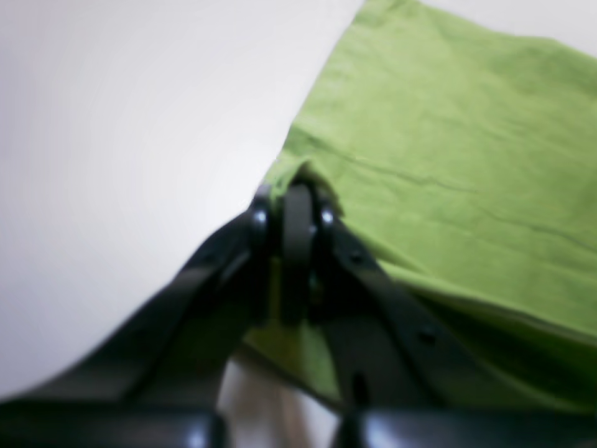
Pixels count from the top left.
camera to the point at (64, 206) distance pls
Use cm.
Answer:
Along the camera's viewing axis, the point at (64, 206) is 17.2 cm out.
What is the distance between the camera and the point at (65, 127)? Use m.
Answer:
The depth of the point at (65, 127) is 0.199 m.
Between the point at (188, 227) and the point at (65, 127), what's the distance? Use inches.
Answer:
As the crow flies, the point at (188, 227) to the point at (65, 127) is 4.3 in.
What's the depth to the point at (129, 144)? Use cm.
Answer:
The z-distance from the camera to the point at (129, 144) is 19.6 cm.
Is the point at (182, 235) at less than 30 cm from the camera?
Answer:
yes
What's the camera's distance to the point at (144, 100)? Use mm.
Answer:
From the lens, the point at (144, 100) is about 217 mm away.
